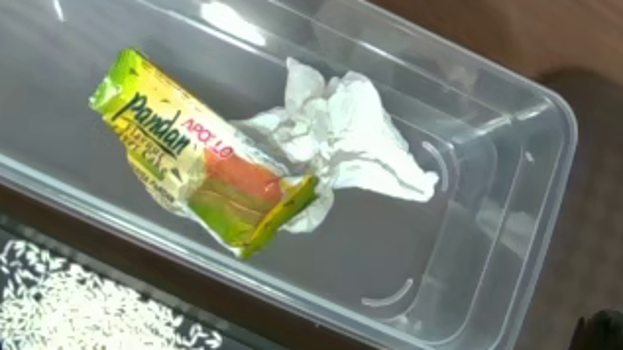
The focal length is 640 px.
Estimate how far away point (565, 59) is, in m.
0.416
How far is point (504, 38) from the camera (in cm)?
41.4
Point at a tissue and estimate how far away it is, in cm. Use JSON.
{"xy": [339, 140], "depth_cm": 34.0}
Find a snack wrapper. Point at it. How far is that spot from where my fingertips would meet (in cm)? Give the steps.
Where the fingertips would meet: at (277, 349), depth: about 9.5 cm
Snack wrapper: at (211, 177), depth: about 33.6 cm
Ahead = object depth - fingertip depth = 33.6 - 9.5 = 24.1 cm
Right of the fingertips: about -3.7 cm
Down from the fingertips: about -0.5 cm
Straight-line distance = sqrt(ahead^2 + right^2 + down^2) = sqrt(24.1^2 + (-3.7)^2 + (-0.5)^2) = 24.4 cm
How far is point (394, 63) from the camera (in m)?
0.327
